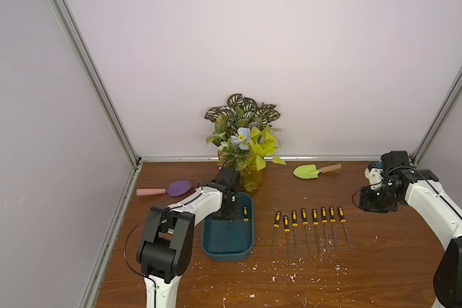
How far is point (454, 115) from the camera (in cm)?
106.1
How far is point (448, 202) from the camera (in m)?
0.574
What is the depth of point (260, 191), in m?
1.136
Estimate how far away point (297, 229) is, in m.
1.020
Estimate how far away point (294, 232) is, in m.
1.014
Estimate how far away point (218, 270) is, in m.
0.935
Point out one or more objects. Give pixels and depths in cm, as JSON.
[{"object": "yellow black needle file", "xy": [278, 214], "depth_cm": 105.1}, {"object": "green trowel wooden handle", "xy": [310, 171], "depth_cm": 119.0}]
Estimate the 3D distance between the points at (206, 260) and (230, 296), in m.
0.139
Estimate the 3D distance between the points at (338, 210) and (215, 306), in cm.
52.9
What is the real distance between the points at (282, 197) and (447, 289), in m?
0.680
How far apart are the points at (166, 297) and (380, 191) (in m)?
0.586
